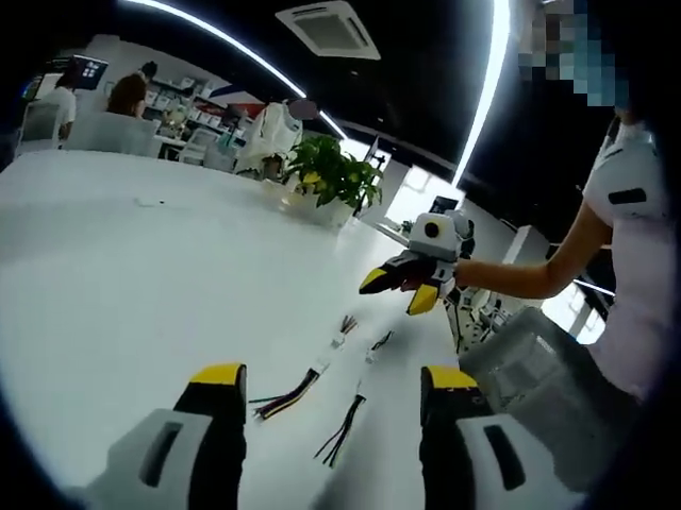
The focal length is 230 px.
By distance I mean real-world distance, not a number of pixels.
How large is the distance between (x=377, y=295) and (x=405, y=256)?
0.413 feet

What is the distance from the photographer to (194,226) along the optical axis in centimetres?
30.3

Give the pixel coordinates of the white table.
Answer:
(128,276)

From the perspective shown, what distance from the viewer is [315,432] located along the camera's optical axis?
0.119 metres

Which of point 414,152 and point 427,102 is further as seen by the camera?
point 414,152

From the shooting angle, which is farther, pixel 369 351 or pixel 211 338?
pixel 369 351

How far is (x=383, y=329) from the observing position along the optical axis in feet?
1.009

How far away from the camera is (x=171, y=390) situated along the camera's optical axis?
0.092 m

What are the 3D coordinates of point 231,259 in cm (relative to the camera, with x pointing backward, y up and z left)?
(-27.9, 0.4, 14.6)

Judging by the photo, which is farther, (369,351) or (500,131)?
(500,131)

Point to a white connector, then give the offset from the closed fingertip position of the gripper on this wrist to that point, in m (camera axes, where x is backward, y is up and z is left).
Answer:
(320,367), offset (-0.061, -0.043, 0.014)

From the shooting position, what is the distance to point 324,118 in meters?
4.726

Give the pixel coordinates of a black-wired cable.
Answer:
(343,427)

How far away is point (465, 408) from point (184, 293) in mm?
226

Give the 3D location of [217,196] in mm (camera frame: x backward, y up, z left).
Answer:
(-524, 180, 329)

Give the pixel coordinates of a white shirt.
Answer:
[638, 244]

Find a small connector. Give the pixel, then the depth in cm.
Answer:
(378, 342), 26.8 cm

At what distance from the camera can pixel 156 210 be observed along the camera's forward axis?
27.6cm

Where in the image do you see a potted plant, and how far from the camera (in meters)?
(332, 175), 0.711 meters

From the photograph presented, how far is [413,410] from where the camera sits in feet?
0.573

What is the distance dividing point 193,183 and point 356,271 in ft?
1.742

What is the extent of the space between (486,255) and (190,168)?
18.612ft

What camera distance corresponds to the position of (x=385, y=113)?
3.552 m
